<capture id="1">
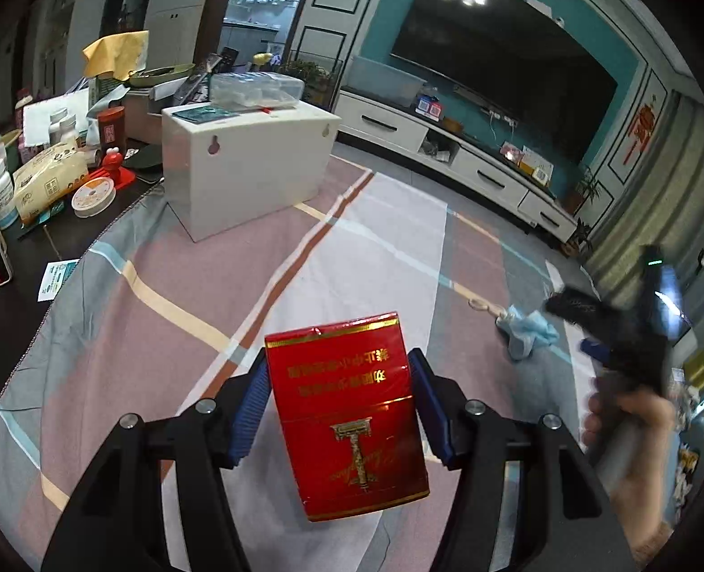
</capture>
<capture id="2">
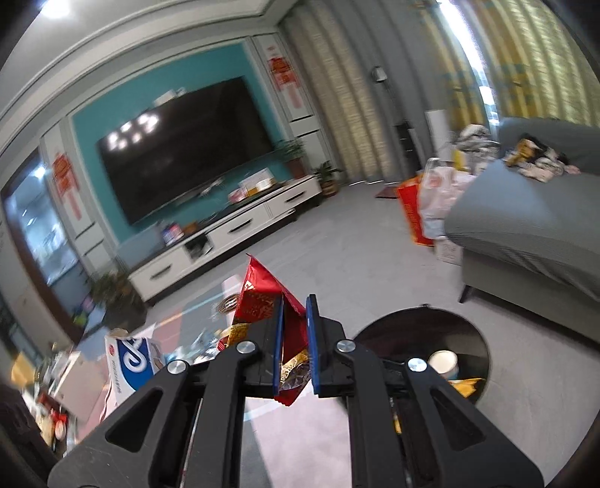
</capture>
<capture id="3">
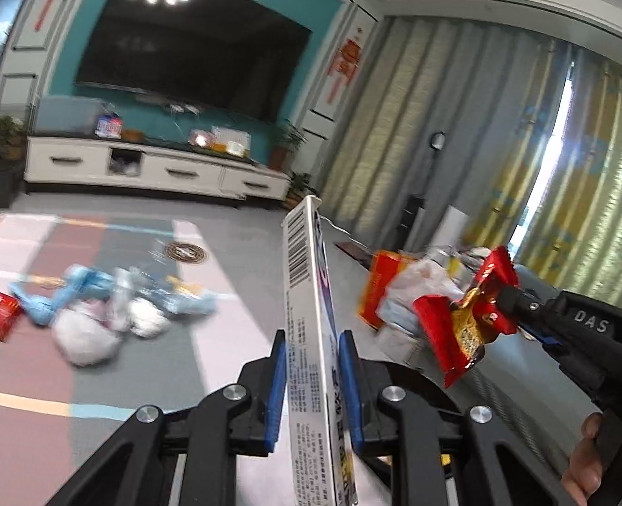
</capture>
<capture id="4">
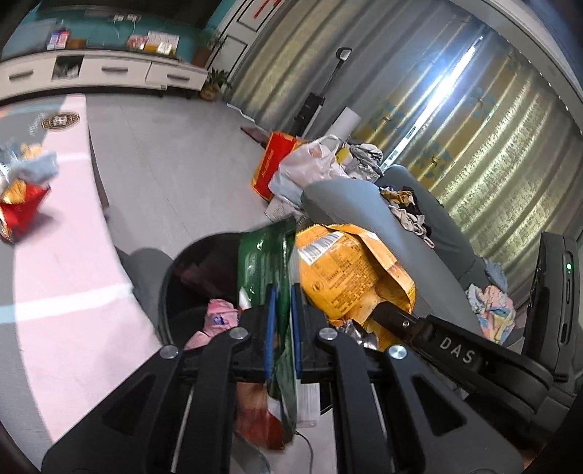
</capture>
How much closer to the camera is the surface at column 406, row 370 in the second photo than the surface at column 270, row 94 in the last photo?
195.2 cm

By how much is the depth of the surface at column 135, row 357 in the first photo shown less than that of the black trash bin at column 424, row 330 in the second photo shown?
18.1 cm

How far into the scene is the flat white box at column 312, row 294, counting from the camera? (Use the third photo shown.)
~10.8 cm

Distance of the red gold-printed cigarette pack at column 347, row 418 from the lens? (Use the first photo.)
~9.3 cm

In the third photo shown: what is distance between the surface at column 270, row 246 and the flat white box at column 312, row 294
~169.0 cm

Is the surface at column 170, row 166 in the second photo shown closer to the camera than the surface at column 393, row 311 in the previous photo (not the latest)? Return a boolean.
false

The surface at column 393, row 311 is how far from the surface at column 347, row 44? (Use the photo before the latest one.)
~248.9 cm

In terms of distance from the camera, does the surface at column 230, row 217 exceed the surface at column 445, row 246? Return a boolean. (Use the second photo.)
true

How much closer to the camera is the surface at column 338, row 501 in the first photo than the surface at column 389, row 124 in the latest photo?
138.7 cm

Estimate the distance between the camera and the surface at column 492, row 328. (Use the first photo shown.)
~30.8 cm

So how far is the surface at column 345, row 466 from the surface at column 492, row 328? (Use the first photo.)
~28.2 cm

